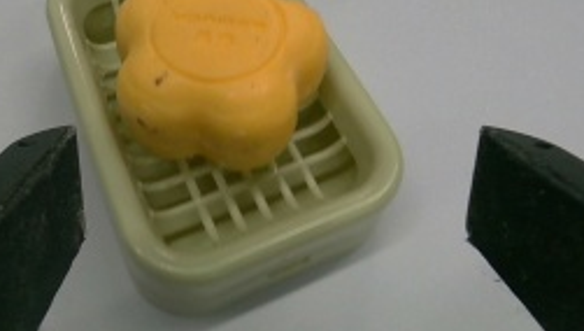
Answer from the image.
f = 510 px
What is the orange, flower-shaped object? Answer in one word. Soap
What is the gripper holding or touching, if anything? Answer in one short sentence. The gripper isn't holding or touching anything.
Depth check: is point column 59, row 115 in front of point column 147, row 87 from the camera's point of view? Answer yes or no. No
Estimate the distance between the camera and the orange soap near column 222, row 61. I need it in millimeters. 133 millimetres
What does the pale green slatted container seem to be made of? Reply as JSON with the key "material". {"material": "plastic"}
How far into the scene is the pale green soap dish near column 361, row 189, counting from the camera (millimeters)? 147 millimetres
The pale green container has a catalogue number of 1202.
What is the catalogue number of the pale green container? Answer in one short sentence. Its catalogue number is 1202.
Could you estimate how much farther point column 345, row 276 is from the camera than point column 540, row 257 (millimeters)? 81 millimetres
